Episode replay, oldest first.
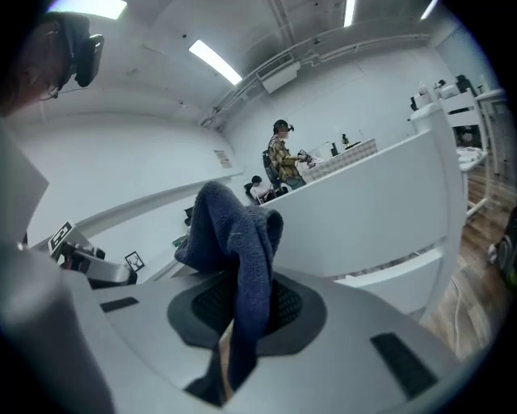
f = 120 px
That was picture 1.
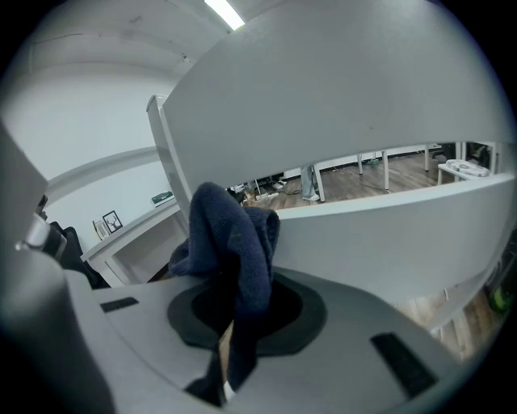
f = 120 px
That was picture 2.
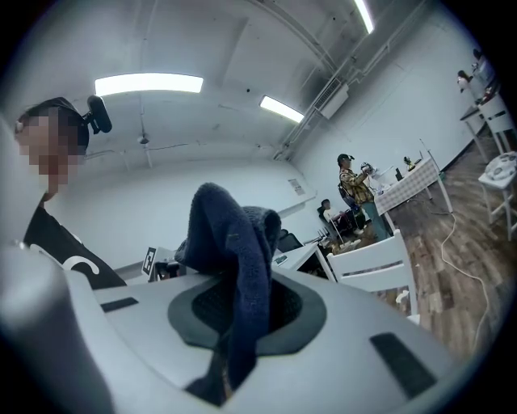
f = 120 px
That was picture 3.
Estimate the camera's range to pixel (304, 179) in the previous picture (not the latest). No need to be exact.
about 163 centimeters
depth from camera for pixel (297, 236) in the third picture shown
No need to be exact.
about 261 centimeters
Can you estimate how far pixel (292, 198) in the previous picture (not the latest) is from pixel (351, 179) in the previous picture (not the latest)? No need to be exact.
about 111 centimeters
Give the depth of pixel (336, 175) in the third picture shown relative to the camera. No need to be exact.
about 298 centimeters
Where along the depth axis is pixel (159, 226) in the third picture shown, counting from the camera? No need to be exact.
about 147 centimeters
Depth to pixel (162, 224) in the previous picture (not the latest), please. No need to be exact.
about 136 centimeters
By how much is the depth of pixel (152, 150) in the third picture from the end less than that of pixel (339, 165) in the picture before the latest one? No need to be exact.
97 centimeters
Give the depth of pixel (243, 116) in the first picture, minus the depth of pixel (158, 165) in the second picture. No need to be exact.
162 centimeters
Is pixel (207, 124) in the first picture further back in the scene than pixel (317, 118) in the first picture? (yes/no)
yes
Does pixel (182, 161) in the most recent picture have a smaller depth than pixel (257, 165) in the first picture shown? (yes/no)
yes
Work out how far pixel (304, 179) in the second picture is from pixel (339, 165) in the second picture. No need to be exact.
about 164 centimeters
